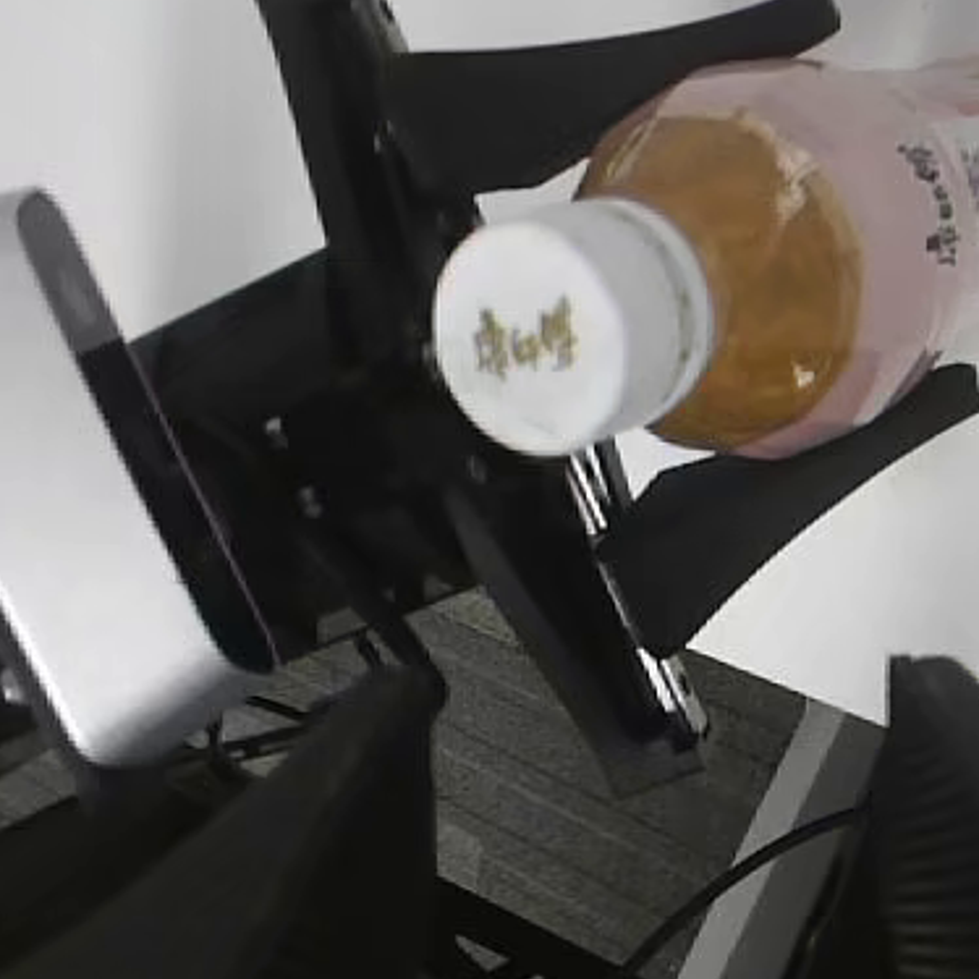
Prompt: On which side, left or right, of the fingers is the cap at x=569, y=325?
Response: left

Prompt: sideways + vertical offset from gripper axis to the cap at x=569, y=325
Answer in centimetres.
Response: left 1.0, then up 2.6

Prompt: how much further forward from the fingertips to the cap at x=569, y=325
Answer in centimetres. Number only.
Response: 5.6

